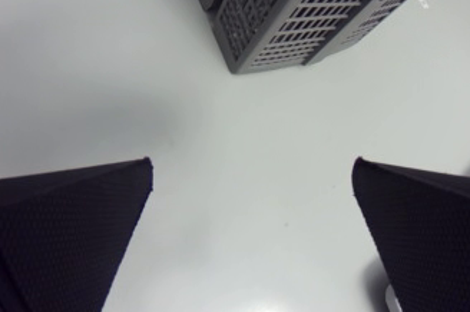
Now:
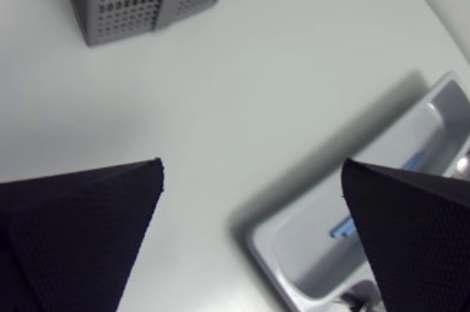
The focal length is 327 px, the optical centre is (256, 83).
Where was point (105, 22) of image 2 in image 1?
[266, 52]
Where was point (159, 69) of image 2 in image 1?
[307, 109]
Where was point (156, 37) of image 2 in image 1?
[302, 73]
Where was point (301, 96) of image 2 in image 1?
[426, 148]
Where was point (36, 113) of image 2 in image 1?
[168, 147]
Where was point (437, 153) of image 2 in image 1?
out of view
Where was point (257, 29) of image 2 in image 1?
[391, 74]
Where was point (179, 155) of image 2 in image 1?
[325, 206]
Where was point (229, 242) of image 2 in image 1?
[359, 294]
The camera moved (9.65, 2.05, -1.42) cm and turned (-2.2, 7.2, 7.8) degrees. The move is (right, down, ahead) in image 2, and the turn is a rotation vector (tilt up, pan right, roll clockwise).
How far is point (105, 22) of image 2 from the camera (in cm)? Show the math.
In image 1: (266, 52)
Lens distortion: too large to triangulate
Depth ≈ 24.1 cm
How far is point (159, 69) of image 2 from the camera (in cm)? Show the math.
In image 1: (307, 109)
Lens distortion: small
With the camera's turn undone = (307, 109) rotated by (2.2, -7.2, -7.8) degrees = (268, 92)
Disparity in x = 268 - 159 = 109 px
Pixels from centre = 268 - 256 = 12 px
Depth = (focal length · move right - pixels from centre · move ahead) / disparity = (327 · 9.65 - 12 · (-1.42)) / 109 = (3155.55 - (-17.04)) / 109 = 3172.59 / 109 = 29.1 cm
